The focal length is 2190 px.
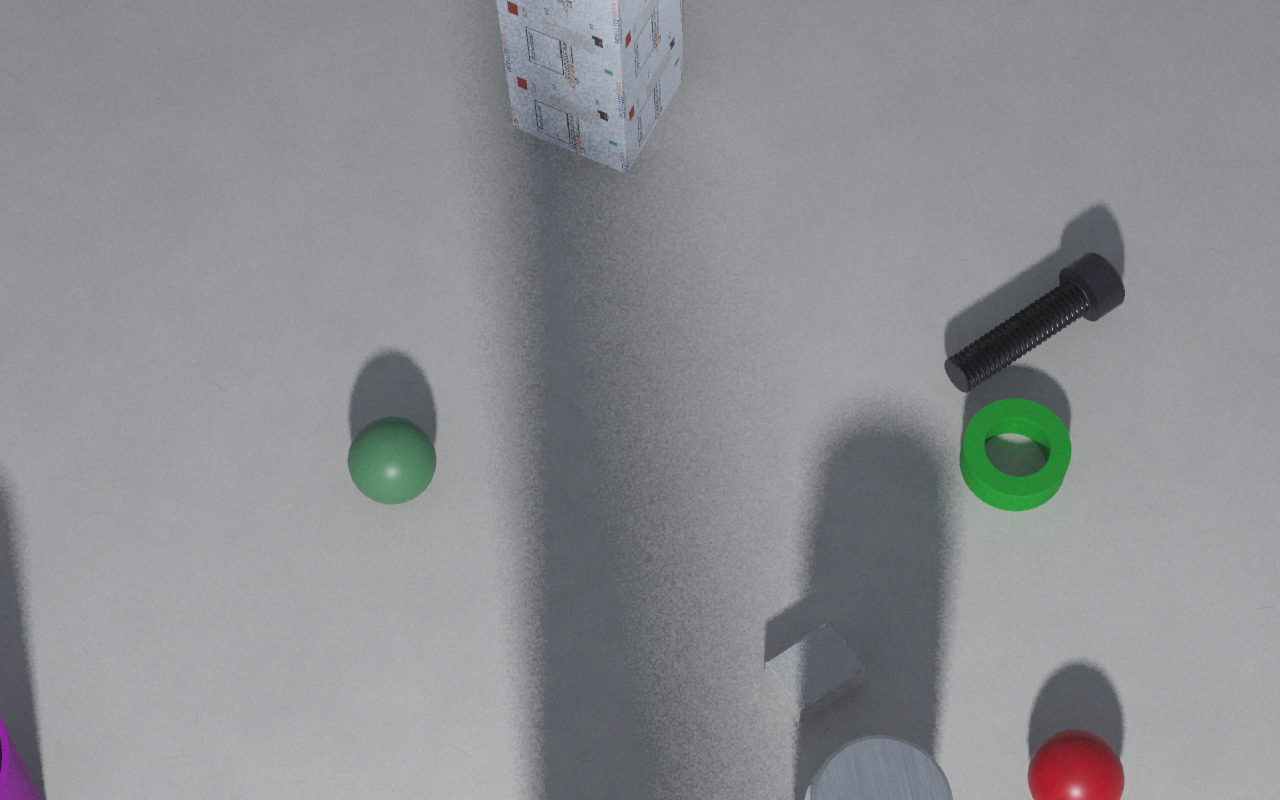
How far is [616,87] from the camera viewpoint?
108.2cm

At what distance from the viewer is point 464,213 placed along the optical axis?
1.145 m

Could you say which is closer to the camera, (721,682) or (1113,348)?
(721,682)

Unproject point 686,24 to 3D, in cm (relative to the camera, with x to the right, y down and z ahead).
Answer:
(2.5, -20.5, 119.4)

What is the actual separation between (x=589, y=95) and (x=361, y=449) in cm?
21.4

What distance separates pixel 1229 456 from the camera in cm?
107.5

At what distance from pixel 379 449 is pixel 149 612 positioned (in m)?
0.137

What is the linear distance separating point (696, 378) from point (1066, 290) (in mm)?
189

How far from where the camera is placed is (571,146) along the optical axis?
1.155 meters

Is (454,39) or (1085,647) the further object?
(454,39)

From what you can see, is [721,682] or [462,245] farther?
[462,245]

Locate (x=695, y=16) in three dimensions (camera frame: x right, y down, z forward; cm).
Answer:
(3.0, -21.0, 119.6)

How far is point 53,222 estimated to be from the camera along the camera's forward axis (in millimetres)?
1149

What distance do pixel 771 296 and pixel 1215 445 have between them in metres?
0.233

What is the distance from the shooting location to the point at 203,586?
105.8 cm

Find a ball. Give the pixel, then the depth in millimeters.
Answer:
[392,460], 1040 millimeters

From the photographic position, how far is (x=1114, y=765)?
0.971 meters

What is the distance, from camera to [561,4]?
104.1cm
